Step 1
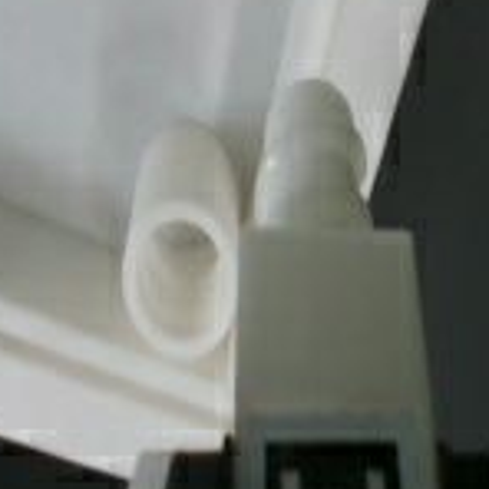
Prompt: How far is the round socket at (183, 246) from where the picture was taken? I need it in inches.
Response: 7.3

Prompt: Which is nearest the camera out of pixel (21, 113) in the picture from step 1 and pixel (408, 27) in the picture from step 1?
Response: pixel (408, 27) in the picture from step 1

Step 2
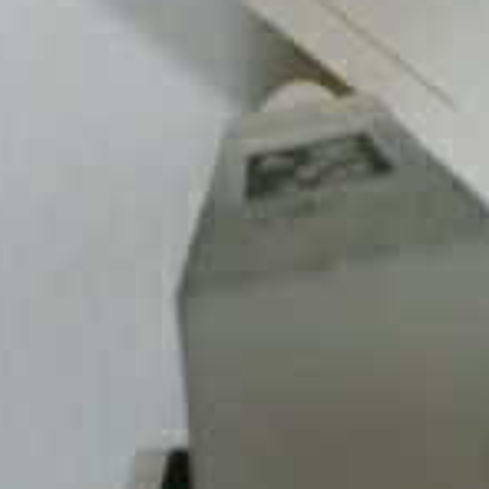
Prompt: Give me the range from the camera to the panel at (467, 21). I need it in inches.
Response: 4.2

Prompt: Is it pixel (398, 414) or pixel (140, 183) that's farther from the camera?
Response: pixel (140, 183)

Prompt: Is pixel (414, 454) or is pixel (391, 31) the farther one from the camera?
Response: pixel (391, 31)

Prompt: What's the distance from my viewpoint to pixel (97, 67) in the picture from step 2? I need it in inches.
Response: 5.6

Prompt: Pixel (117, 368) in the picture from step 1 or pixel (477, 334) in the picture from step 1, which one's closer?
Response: pixel (117, 368) in the picture from step 1

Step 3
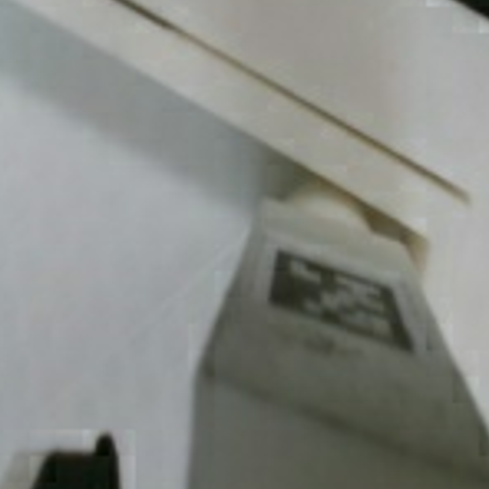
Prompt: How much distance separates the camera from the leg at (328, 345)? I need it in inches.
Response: 2.5

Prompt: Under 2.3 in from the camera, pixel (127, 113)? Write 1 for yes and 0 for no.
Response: 0

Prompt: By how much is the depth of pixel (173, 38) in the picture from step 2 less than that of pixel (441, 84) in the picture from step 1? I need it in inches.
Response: 1.2

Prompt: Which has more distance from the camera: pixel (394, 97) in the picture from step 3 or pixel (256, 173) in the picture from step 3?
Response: pixel (256, 173) in the picture from step 3

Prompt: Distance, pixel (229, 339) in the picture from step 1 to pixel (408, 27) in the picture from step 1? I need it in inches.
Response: 3.5

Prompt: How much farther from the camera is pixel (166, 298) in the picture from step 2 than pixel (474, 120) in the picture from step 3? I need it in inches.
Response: 1.6

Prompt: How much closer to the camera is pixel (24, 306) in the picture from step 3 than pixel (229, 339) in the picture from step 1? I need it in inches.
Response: 1.3

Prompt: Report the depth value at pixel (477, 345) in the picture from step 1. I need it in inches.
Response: 8.2

